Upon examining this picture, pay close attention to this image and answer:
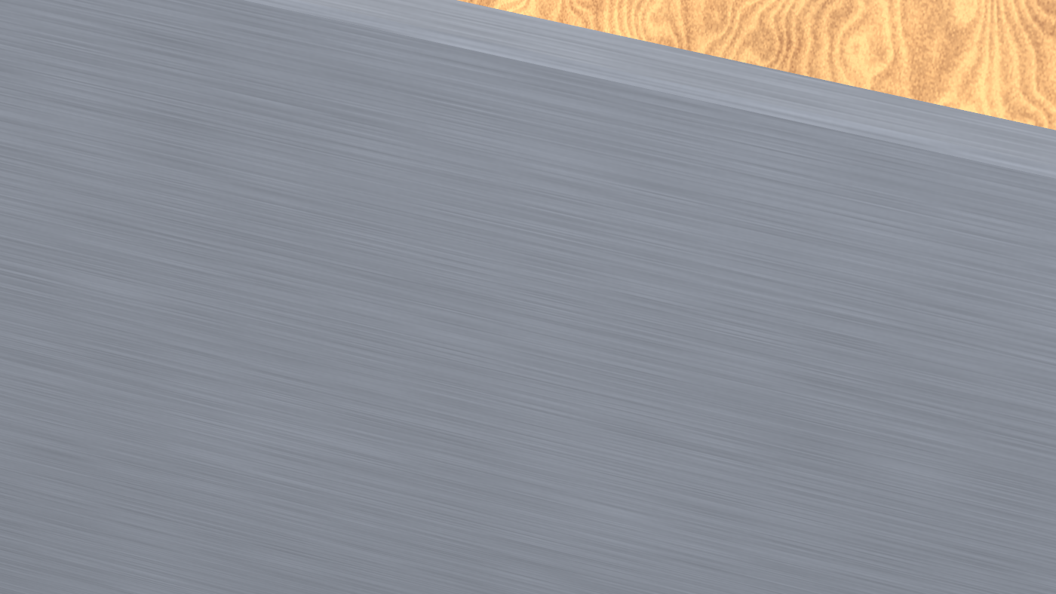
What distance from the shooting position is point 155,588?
40.8cm

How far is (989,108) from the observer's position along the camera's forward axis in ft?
2.328

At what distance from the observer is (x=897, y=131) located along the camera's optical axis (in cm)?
28.1

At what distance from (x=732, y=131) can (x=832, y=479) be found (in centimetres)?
6.9

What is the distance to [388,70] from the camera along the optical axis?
0.294m

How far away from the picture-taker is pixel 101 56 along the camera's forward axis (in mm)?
306

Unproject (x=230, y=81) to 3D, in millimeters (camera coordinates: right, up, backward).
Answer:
(-39, 28, -303)

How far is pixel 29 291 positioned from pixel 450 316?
6.8 centimetres

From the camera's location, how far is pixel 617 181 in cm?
29.9

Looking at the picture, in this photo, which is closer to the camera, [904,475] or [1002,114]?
[904,475]

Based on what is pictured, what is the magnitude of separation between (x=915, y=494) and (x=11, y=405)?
0.477 feet

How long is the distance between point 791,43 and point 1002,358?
482 millimetres

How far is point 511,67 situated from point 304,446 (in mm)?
97

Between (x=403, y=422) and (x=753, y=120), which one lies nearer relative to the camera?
(x=753, y=120)

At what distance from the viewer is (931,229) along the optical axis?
0.954 ft

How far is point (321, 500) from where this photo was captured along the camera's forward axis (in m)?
0.373

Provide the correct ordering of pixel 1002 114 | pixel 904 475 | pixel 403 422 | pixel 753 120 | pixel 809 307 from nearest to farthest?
pixel 753 120
pixel 809 307
pixel 904 475
pixel 403 422
pixel 1002 114

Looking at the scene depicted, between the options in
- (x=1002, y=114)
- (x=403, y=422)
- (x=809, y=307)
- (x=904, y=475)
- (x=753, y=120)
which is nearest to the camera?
(x=753, y=120)

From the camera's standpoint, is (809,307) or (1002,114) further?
(1002,114)

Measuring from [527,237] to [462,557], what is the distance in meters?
0.081

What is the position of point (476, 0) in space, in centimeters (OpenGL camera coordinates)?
(-2.0, 11.7, -92.1)

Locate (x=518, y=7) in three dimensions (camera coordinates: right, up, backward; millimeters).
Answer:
(-4, 112, -899)

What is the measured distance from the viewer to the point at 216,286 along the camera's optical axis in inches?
13.29
